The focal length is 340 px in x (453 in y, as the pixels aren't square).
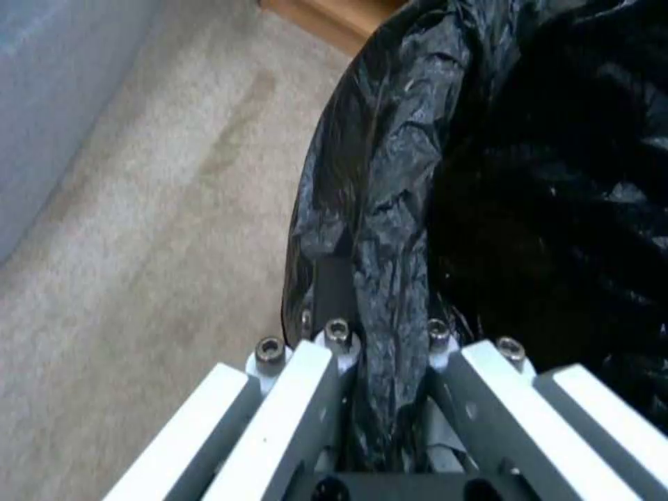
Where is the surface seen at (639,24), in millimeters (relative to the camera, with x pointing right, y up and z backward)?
(136, 76, -154)

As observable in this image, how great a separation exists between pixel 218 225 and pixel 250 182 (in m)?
0.088

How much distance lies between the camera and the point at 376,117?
119mm

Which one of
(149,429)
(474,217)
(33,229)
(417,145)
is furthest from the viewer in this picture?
(33,229)

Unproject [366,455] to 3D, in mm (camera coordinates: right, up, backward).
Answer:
(8, -38, -86)

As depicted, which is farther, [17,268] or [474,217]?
[17,268]

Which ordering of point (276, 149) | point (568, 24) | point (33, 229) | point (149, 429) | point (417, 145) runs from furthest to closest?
point (276, 149)
point (33, 229)
point (149, 429)
point (568, 24)
point (417, 145)

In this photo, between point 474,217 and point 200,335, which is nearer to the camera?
point 474,217

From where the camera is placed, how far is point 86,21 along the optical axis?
43.9 cm

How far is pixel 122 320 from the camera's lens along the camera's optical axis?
0.413 metres

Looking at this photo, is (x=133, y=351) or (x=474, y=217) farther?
(x=133, y=351)

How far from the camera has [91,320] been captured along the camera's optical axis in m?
0.402

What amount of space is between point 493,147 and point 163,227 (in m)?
0.444

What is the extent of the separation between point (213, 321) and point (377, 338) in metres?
0.397

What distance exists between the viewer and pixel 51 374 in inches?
14.39

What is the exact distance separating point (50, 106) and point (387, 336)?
0.500 m

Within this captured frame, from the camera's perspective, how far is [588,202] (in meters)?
0.197

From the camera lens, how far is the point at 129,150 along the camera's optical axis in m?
0.525

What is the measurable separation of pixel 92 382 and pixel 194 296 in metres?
0.130

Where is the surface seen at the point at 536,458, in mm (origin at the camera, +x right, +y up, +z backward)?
(37, -29, -63)

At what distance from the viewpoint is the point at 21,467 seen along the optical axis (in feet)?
1.064

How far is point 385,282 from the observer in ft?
0.319
